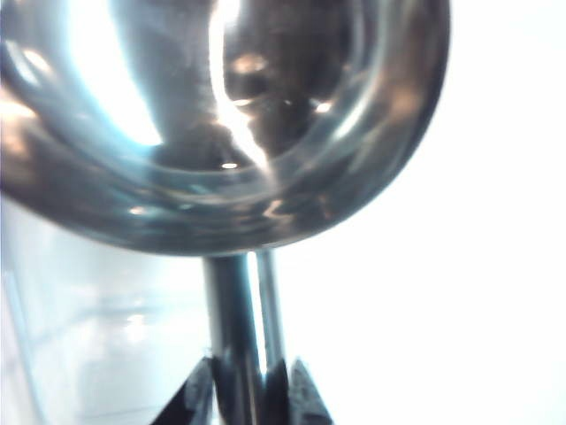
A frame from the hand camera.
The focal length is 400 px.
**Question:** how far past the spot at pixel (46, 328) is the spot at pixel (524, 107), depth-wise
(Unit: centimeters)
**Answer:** 3.4

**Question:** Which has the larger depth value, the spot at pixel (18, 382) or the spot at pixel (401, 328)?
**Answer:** spot at pixel (401, 328)

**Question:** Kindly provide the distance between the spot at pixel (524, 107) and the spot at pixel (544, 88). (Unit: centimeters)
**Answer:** 1.3

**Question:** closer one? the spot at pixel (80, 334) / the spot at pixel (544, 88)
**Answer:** spot at pixel (80, 334)

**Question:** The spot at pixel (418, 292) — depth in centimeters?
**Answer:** 18.4

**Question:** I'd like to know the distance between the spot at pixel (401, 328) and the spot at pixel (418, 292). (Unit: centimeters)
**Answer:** 1.9

